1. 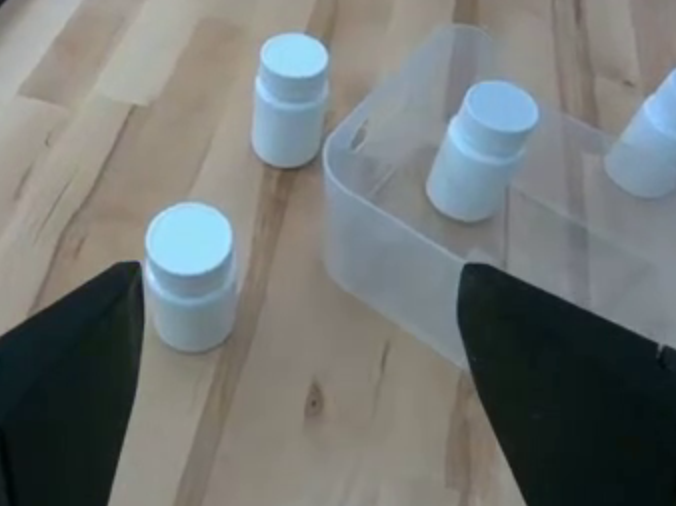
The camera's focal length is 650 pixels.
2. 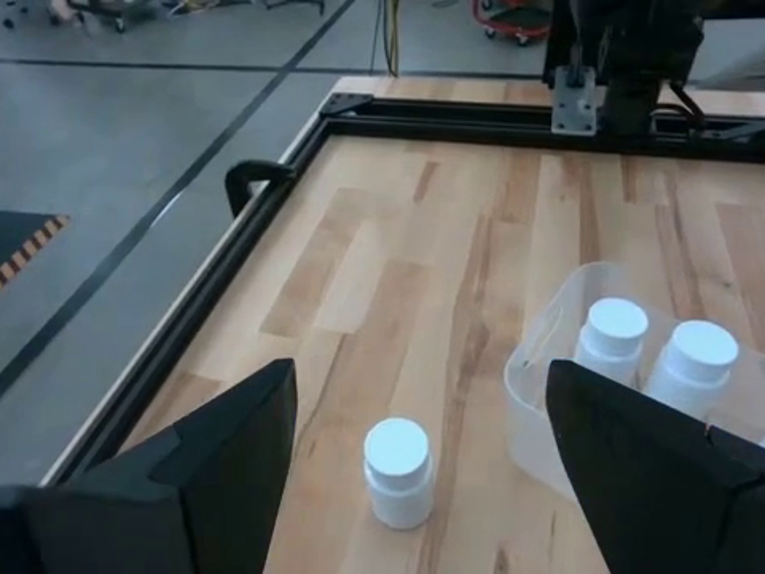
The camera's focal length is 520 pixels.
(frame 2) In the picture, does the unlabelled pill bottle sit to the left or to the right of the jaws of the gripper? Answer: right
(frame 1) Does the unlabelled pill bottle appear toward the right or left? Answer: left
